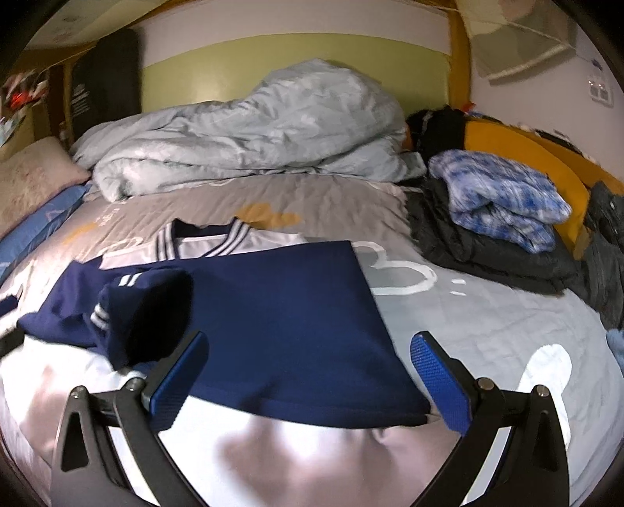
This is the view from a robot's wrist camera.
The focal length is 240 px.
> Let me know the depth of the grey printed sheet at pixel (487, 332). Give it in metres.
roughly 0.200 metres
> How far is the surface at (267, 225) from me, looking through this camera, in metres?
roughly 0.416 metres
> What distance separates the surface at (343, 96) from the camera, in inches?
roughly 20.0 inches
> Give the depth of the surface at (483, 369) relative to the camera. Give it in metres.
roughly 0.165 metres
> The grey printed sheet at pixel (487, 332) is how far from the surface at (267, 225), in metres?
roughly 0.372 metres
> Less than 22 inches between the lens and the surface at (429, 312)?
yes
